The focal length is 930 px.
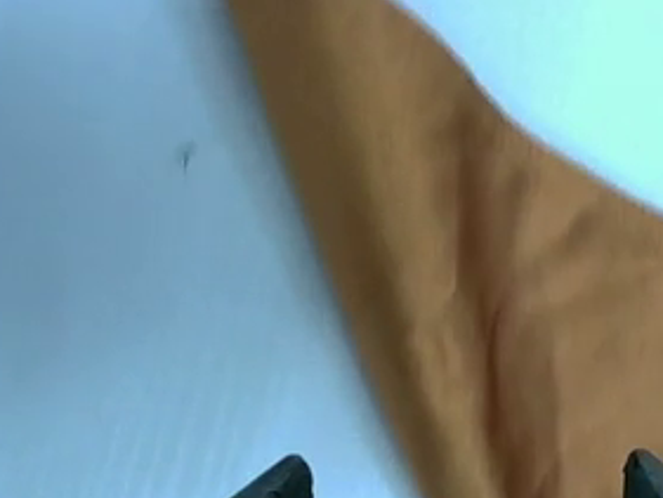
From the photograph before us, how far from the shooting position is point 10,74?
17.7cm

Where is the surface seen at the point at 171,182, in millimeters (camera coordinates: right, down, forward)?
(-30, -12, 188)

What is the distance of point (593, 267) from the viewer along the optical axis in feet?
0.761

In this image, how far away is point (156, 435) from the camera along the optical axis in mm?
184

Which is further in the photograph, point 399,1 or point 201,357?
point 399,1

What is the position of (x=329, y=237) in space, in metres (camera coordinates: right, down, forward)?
(0.000, -0.002, 0.195)

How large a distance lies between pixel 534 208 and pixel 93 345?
0.106 metres

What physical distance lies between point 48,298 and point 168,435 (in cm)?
3.4

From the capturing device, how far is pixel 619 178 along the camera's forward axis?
24.0 centimetres

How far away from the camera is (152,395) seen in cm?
18.4

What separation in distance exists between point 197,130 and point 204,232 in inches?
0.78

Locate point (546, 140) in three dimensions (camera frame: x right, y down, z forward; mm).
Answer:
(53, -27, 229)

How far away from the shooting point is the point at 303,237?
0.654ft

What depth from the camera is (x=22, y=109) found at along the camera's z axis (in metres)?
0.177

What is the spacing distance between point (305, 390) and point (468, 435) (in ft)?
0.127

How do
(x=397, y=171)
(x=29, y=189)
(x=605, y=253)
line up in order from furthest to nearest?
(x=605, y=253)
(x=397, y=171)
(x=29, y=189)

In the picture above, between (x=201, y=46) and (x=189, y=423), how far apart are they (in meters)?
0.074

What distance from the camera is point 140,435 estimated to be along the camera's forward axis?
0.182m

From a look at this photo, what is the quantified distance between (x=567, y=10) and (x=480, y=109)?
1.78 inches

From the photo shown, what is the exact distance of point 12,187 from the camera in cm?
17.5

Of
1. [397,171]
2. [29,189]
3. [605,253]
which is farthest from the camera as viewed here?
[605,253]

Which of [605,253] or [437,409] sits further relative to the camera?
[605,253]

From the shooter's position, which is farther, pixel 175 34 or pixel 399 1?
pixel 399 1
